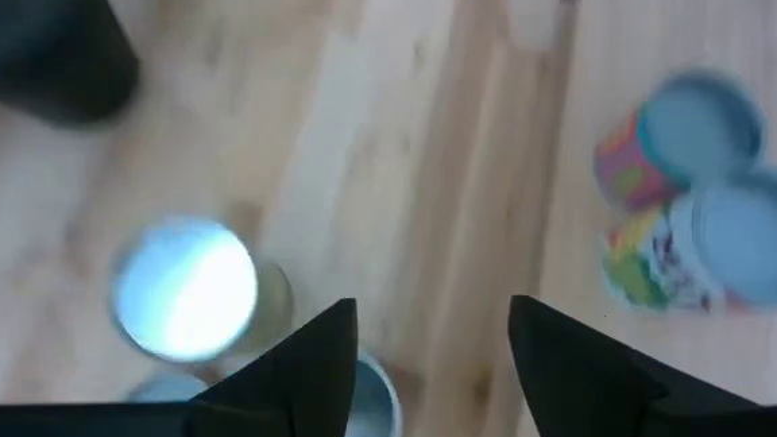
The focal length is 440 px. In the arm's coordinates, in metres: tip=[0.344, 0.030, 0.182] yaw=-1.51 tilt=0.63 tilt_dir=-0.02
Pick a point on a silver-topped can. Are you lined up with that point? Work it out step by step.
Silver-topped can: at (184, 286)
Where the gripper would land, going straight down: (393, 348)
Gap right in the picture ≈ -0.102 m
Gap up in the picture ≈ 0.024 m
Picture right, in the arm's axes = (cos(yaw), sin(yaw)) = (cos(-1.51), sin(-1.51)) = (0.061, -0.998)
Picture up, in the arm's axes = (-sin(yaw), cos(yaw)) = (0.998, 0.061)
Move = gap right × picture right + gap up × picture up = -0.102 × (0.061, -0.998) + 0.024 × (0.998, 0.061) = (0.018, 0.103) m
New position = tip + move = (0.344, 0.030) + (0.018, 0.103) = (0.362, 0.133) m
Length of the move = √(0.018² + 0.103²) = 0.105 m
Lined up (within 0.02 m)? 0.105 ≥ 0.02, so no
